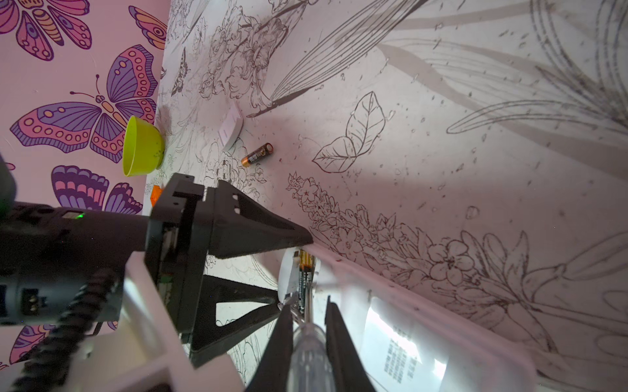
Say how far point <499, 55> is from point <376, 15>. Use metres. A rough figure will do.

0.08 m

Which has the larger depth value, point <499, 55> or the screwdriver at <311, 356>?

Point <499, 55>

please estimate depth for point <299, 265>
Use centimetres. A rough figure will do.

17 cm

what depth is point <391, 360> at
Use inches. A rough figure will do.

4 in

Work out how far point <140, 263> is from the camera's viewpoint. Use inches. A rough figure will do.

4 in

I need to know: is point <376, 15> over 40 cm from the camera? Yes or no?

No

